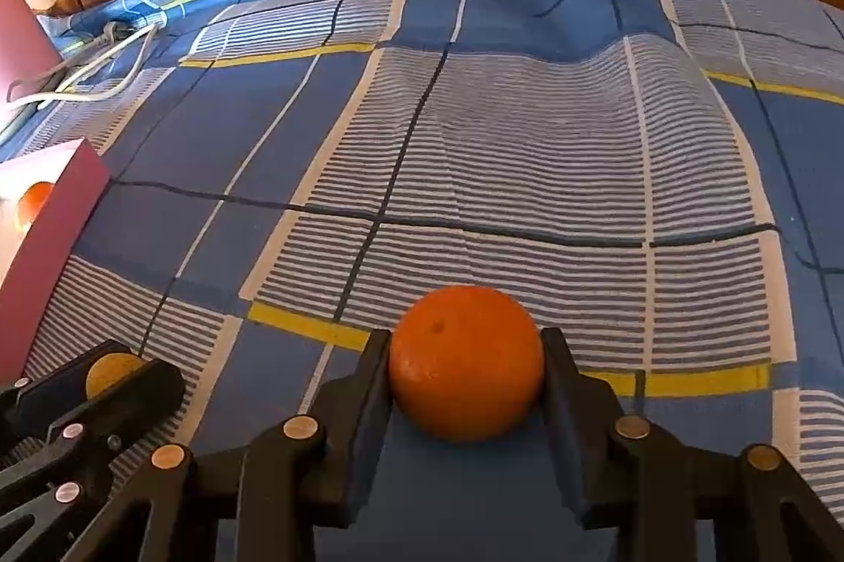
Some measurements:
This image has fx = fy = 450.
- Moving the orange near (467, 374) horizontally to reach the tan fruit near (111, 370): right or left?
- left
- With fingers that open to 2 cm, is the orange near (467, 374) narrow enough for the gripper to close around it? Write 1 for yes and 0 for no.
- 0
